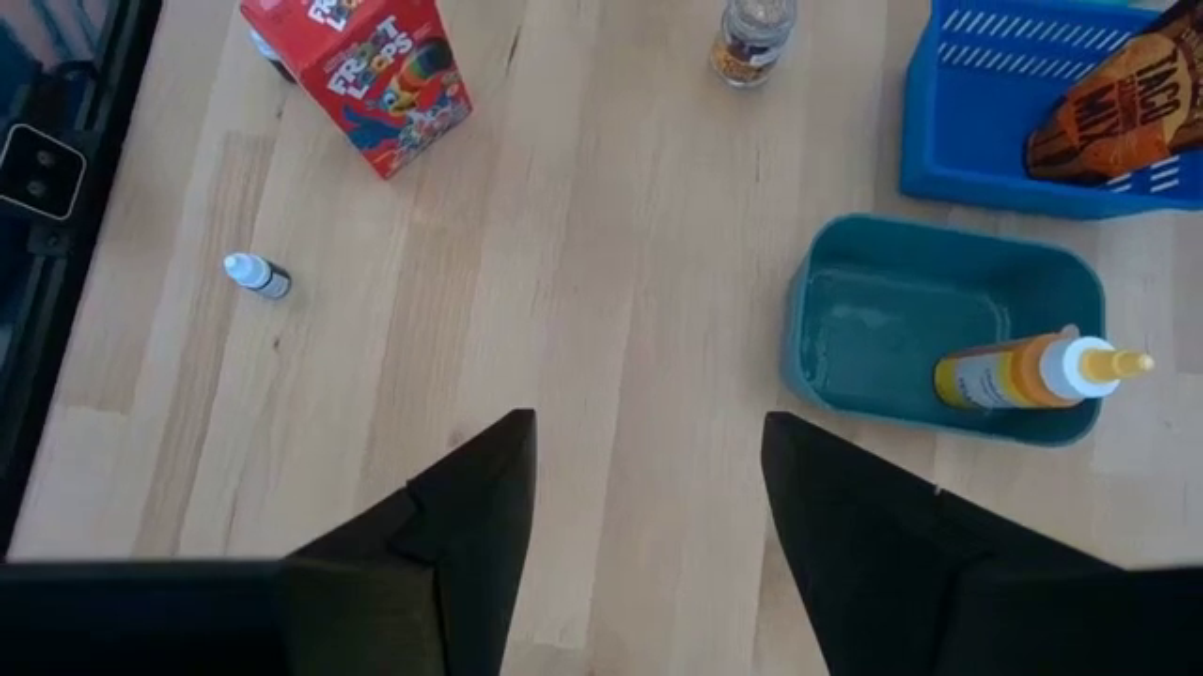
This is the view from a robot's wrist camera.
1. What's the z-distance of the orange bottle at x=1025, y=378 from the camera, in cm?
28.7 centimeters
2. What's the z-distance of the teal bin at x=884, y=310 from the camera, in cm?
36.6 centimeters
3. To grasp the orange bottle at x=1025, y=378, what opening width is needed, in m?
0.034 meters
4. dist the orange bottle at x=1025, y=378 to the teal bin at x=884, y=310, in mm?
92 millimeters
